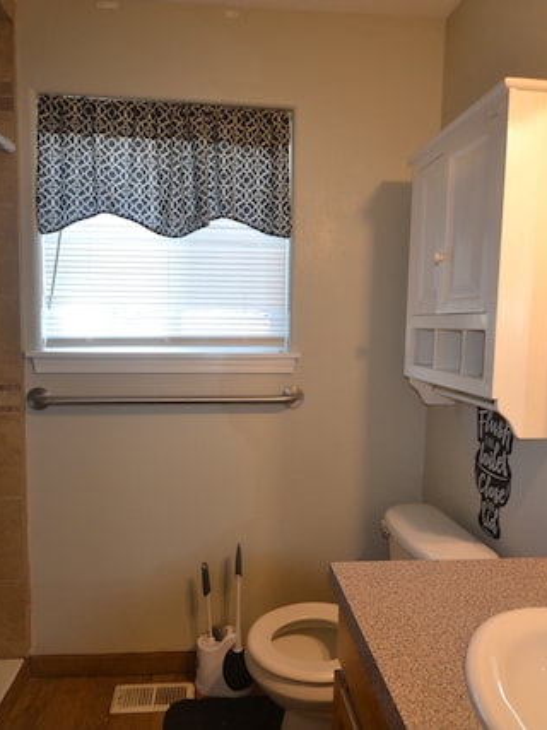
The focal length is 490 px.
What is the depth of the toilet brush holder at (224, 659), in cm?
176.9
